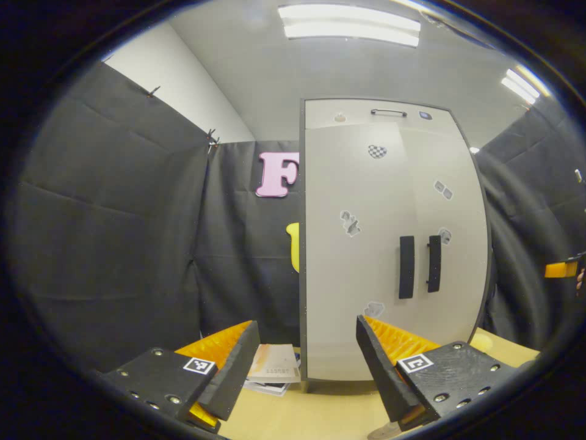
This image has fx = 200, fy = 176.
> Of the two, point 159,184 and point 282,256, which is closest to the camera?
Point 159,184 is nearer.
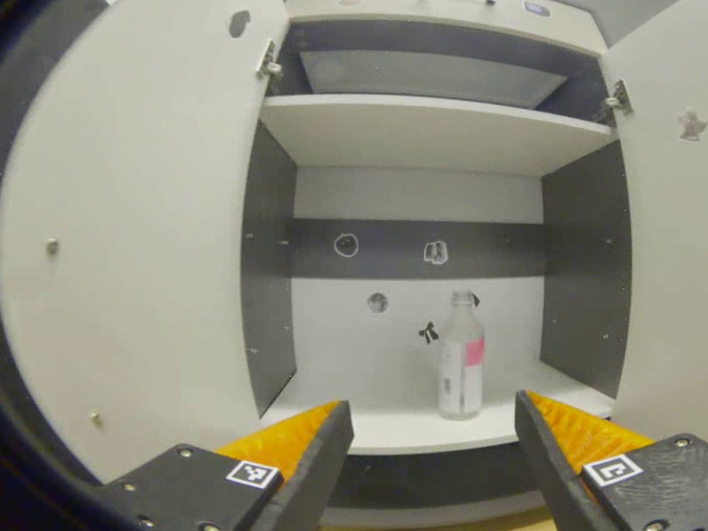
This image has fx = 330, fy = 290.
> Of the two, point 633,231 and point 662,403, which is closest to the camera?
Point 662,403 is nearer.
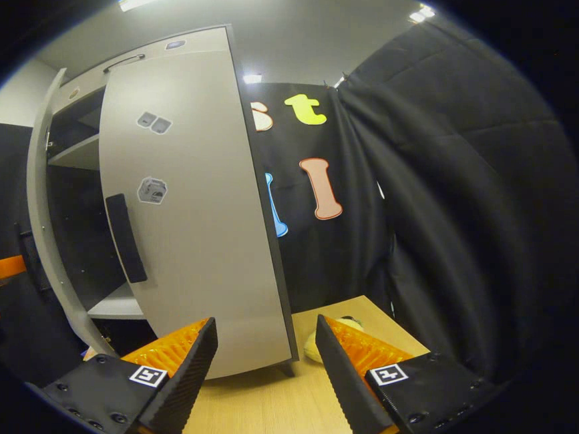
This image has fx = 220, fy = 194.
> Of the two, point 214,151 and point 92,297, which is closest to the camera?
Point 214,151 is nearer.
